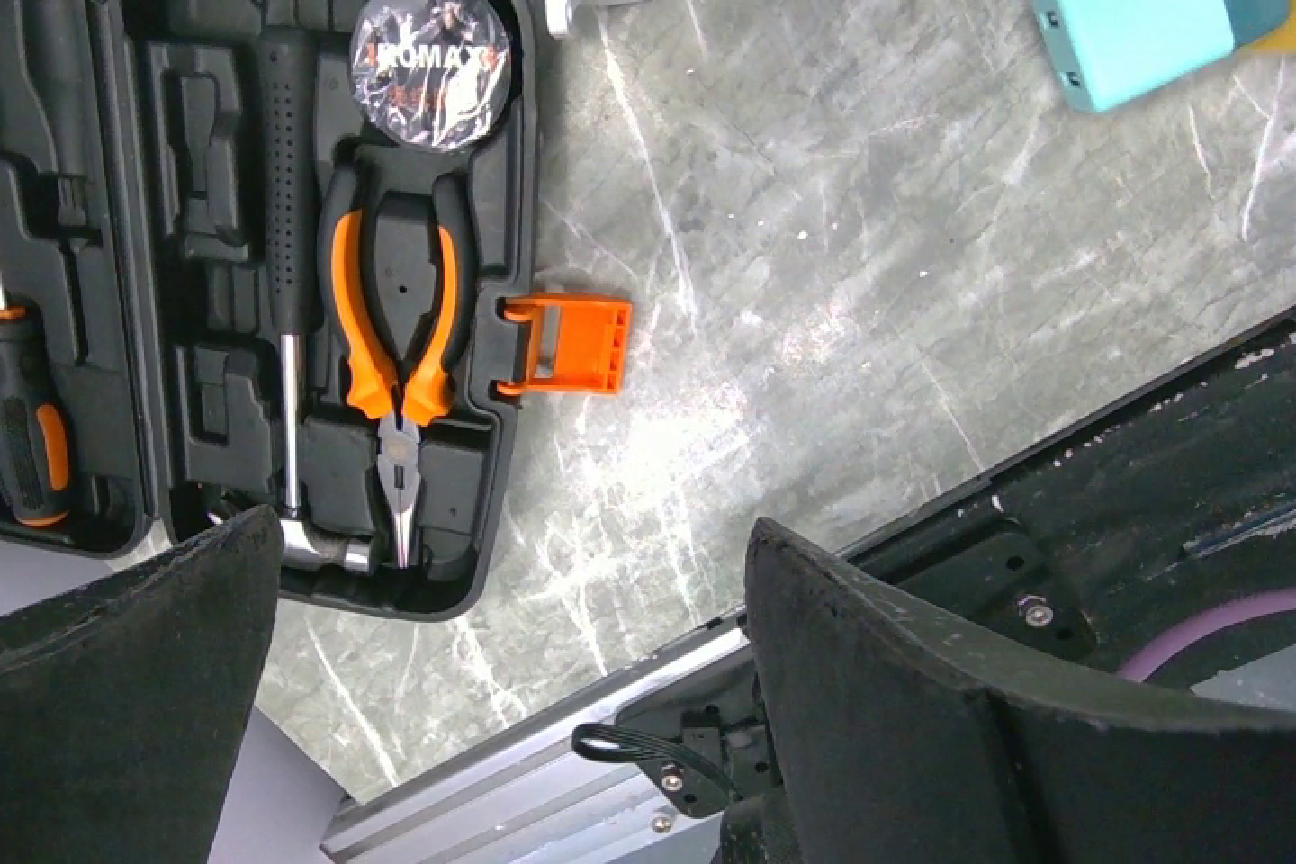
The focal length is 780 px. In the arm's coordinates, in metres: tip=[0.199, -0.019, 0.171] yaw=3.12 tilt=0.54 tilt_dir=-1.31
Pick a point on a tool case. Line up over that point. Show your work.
Tool case: pixel (141, 98)
Where the gripper would land: (600, 335)
Offset right in the image: about -0.155 m
Offset up in the image: about 0.083 m
Image right, in the arm's axes = (cos(yaw), sin(yaw)) = (cos(3.12), sin(3.12)) = (-1.000, 0.022)
Image up, in the arm's axes = (-sin(yaw), cos(yaw)) = (-0.022, -1.000)
Move = offset right * image right + offset up * image up = -0.155 * (-1.000, 0.022) + 0.083 * (-0.022, -1.000) = (0.153, -0.086) m
New position = tip + move = (0.199, -0.019) + (0.153, -0.086) = (0.352, -0.105) m
Distance to move = sqrt(0.153^2 + (-0.086)^2) = 0.176 m
Lined up before the move (within 0.02 m)? 0.176 >= 0.02, so no
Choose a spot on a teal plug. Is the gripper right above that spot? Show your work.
Teal plug: pixel (1127, 45)
Where the gripper would land: (600, 335)
Offset right in the image: about 0.143 m
Offset up in the image: about 0.094 m
Image right, in the arm's axes = (cos(yaw), sin(yaw)) = (cos(3.12), sin(3.12)) = (-1.000, 0.022)
Image up, in the arm's axes = (-sin(yaw), cos(yaw)) = (-0.022, -1.000)
Move = offset right * image right + offset up * image up = 0.143 * (-1.000, 0.022) + 0.094 * (-0.022, -1.000) = (-0.145, -0.091) m
New position = tip + move = (0.199, -0.019) + (-0.145, -0.091) = (0.054, -0.110) m
Distance to move = sqrt((-0.145)^2 + (-0.091)^2) = 0.171 m
Lined up (within 0.02 m)? 0.171 >= 0.02, so no
